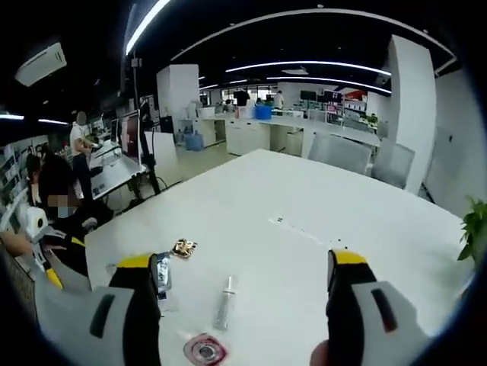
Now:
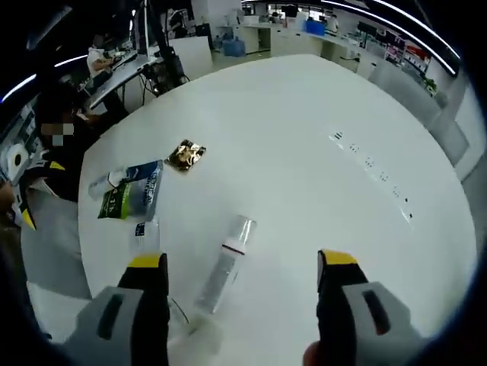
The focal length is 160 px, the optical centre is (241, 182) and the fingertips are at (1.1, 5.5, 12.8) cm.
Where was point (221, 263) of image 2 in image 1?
[223, 300]
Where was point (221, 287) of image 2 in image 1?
[226, 312]
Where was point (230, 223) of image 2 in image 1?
[223, 282]
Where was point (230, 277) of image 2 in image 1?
[229, 306]
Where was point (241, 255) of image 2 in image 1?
[233, 294]
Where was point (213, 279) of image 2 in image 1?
[222, 309]
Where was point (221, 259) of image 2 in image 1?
[223, 298]
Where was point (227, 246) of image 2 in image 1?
[225, 291]
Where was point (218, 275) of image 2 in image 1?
[224, 306]
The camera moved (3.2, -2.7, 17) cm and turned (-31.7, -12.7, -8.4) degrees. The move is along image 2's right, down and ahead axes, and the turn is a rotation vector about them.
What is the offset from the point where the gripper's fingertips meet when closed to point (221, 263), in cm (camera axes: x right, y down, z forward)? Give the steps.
Match in image 1: (223, 300)
Lens distortion: too large to triangulate
Estimated depth ≈ 15.6 cm
Right of the camera ≈ -2.2 cm
Down from the camera ≈ 8.7 cm
Offset = (right, down, depth) - fingertips = (-2.2, 8.7, 15.6) - (1.1, 5.5, 12.8) = (-3.3, 3.2, 2.8) cm
Between the fingers? no
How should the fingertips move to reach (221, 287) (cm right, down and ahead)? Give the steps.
Match in image 1: (226, 312)
Lens distortion: too large to triangulate
Estimated depth ≈ 14.1 cm
Right of the camera ≈ -2.2 cm
Down from the camera ≈ 10.9 cm
Offset = (right, down, depth) - fingertips = (-2.2, 10.9, 14.1) - (1.1, 5.5, 12.8) = (-3.3, 5.4, 1.3) cm
Between the fingers? no
